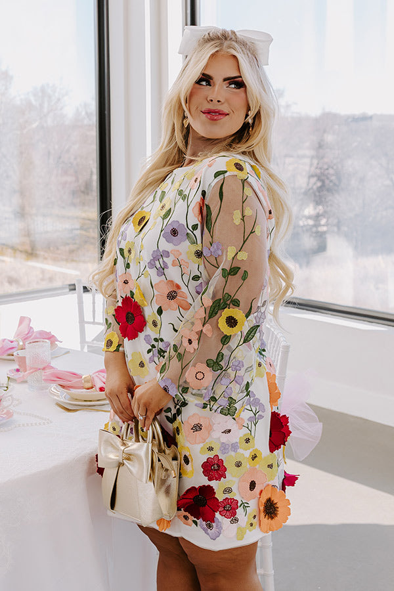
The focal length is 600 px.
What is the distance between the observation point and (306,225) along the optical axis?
152 inches

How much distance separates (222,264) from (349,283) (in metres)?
2.74

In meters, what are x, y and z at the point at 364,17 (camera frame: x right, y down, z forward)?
(0.93, -1.55, 3.34)

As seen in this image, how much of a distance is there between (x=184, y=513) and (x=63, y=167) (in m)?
3.37

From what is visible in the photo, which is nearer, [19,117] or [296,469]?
[296,469]

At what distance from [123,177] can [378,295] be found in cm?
194

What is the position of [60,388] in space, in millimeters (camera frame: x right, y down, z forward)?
(-359, 245, 1577)

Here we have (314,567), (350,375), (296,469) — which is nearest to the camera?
(314,567)

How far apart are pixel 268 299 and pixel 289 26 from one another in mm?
2963

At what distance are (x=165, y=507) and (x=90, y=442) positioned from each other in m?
0.25

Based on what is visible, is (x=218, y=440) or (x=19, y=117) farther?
(x=19, y=117)

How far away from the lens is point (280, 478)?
49.6 inches

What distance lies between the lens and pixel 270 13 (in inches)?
146

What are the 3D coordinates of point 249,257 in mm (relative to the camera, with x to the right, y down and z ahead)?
(98, -71, 1105)

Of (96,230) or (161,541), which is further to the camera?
(96,230)

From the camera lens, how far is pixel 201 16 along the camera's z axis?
157 inches

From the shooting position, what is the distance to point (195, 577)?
129 centimetres

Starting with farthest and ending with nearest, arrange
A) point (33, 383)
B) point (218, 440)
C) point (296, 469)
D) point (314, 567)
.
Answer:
point (296, 469), point (314, 567), point (33, 383), point (218, 440)

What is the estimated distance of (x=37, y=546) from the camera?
117cm

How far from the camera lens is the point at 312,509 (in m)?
2.44

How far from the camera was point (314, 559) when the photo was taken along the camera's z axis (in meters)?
2.10

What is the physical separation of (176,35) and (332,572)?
3394 millimetres

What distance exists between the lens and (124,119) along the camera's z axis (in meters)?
4.14
